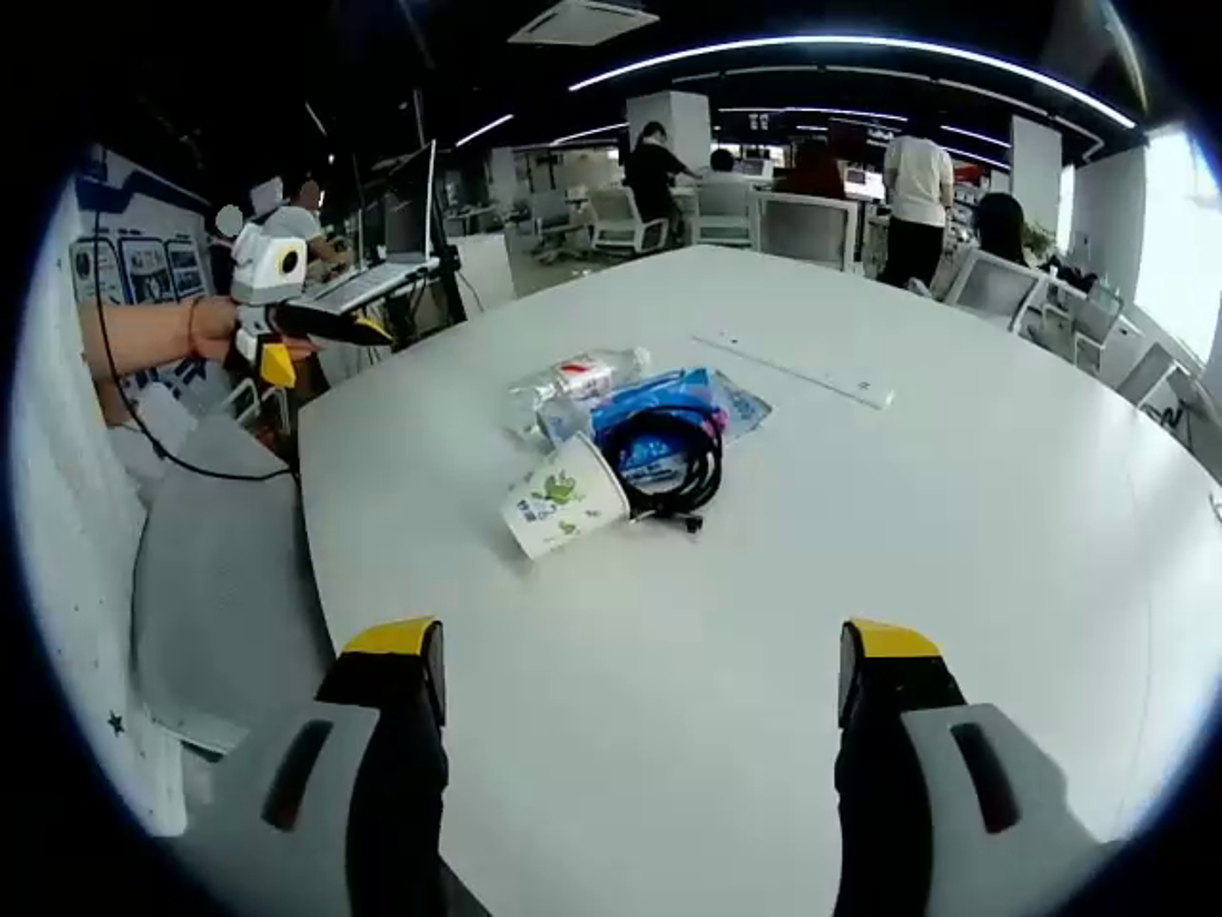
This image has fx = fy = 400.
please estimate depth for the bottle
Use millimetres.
Depth: 420 mm.
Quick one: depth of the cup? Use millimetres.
273 mm from the camera.
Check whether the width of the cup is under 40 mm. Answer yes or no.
No
